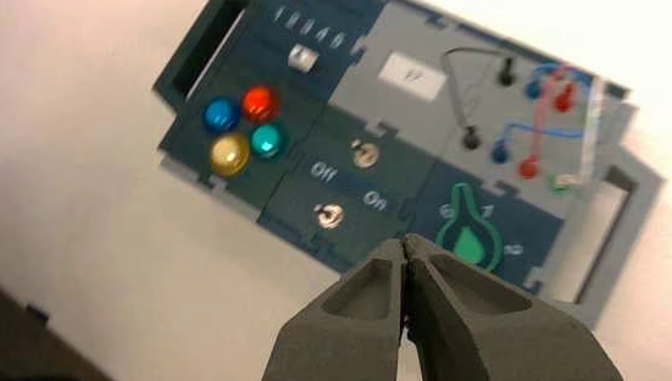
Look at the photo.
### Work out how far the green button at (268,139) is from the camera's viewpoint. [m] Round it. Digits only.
0.40

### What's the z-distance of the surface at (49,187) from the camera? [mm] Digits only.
553

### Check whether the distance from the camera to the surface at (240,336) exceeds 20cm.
yes

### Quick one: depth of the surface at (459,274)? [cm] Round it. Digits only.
11

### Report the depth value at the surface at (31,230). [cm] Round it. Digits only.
55

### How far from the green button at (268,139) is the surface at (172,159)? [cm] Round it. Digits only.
9

